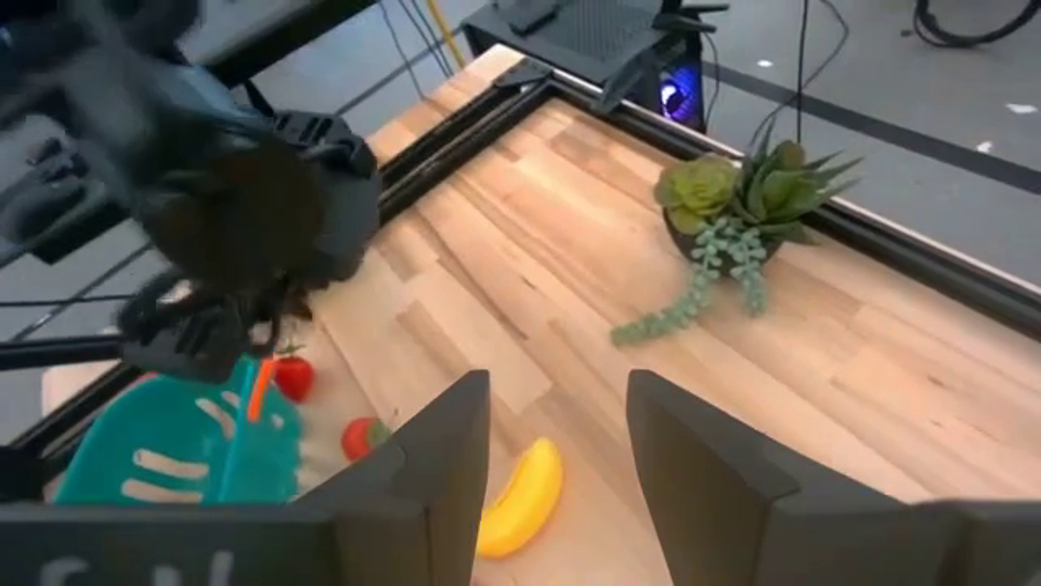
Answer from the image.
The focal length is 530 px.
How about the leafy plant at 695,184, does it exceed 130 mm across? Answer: no
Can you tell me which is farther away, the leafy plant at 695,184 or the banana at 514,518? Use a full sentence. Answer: Of the leafy plant at 695,184 and the banana at 514,518, the one with the larger depth is the leafy plant.
